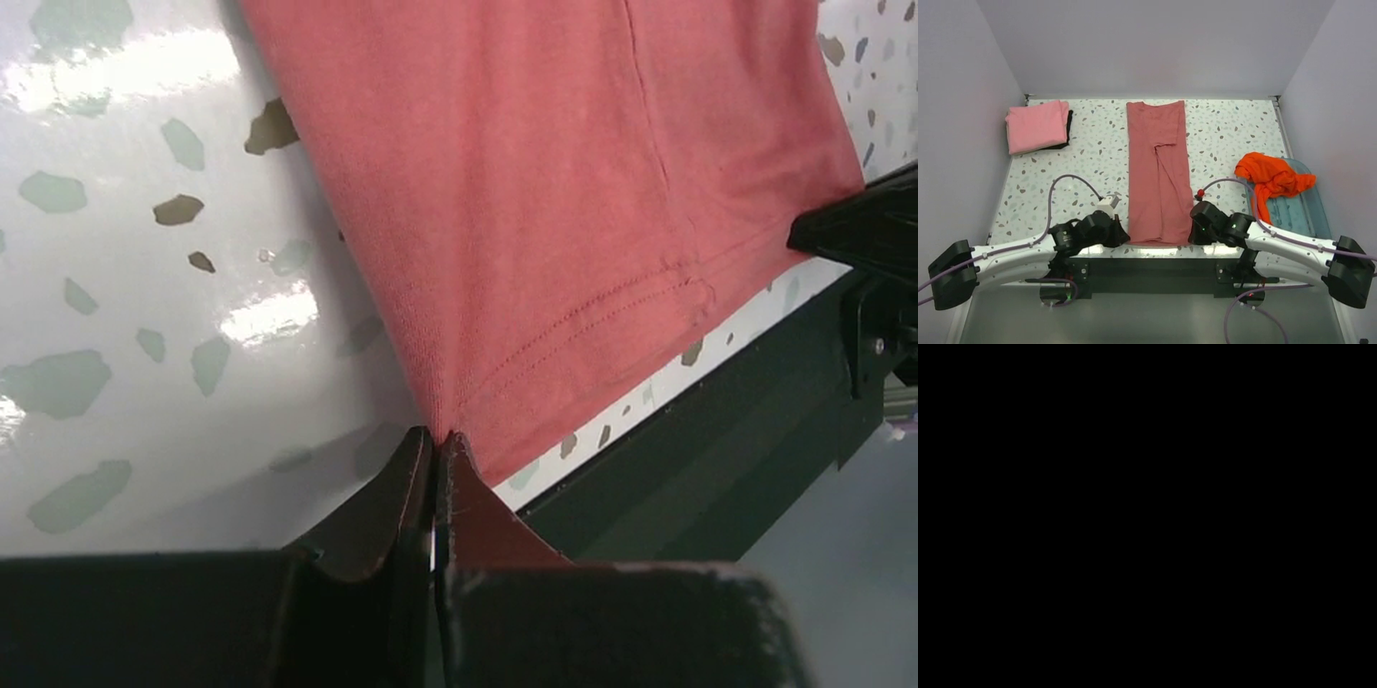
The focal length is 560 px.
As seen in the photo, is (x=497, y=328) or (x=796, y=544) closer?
(x=497, y=328)

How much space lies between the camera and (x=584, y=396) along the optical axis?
7.74 inches

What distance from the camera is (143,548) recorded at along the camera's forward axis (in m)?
0.133

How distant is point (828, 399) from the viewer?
33.0 cm

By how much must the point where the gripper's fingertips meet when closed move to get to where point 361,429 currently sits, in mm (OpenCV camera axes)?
(-22, -1, 13)

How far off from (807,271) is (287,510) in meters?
0.288

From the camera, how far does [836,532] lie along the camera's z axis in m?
0.370

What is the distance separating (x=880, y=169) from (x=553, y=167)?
27.0 centimetres

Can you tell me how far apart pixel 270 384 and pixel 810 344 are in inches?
11.57

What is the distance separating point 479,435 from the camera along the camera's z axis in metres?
0.172

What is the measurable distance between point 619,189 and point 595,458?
4.07 inches

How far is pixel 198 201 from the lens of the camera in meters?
0.127

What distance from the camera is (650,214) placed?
0.205 metres

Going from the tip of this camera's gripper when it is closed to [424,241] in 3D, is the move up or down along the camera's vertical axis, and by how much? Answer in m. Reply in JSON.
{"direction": "up", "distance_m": 0.053}

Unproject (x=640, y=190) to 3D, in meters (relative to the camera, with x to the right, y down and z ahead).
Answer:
(0.062, -0.057, 0.201)

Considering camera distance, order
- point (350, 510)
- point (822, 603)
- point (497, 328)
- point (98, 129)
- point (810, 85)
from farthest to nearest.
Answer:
point (822, 603) > point (810, 85) > point (497, 328) > point (98, 129) > point (350, 510)

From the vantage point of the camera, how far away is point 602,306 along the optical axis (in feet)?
0.640

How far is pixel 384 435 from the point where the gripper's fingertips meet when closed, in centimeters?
2.4

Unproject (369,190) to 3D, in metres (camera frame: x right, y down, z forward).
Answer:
(-0.025, -0.040, 0.141)

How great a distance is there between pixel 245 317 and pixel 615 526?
17.1 centimetres

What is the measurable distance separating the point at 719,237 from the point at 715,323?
0.124ft

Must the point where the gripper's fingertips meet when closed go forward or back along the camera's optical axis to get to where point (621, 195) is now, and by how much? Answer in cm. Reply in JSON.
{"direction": "forward", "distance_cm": 4.8}

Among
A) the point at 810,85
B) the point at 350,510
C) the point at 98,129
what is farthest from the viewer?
the point at 810,85

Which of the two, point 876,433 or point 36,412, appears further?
point 876,433

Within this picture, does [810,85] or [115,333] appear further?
[810,85]

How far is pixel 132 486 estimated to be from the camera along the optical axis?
0.424 feet

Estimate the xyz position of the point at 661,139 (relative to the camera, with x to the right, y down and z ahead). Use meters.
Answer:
(0.071, -0.077, 0.204)
